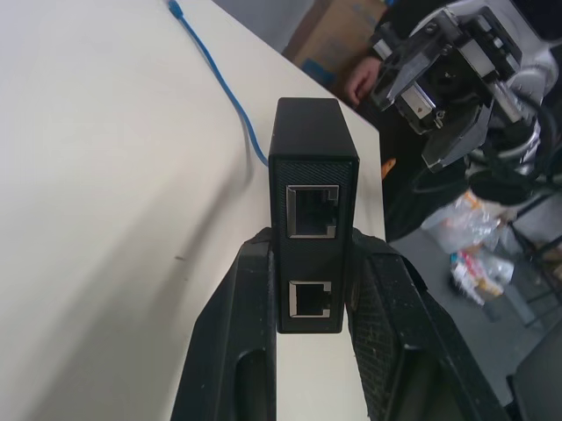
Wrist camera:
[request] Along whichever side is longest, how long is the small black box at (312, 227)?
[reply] Approximately 6.9 centimetres
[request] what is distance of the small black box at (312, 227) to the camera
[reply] Approximately 8.1 centimetres
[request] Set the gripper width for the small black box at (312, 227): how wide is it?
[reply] Approximately 1.9 centimetres
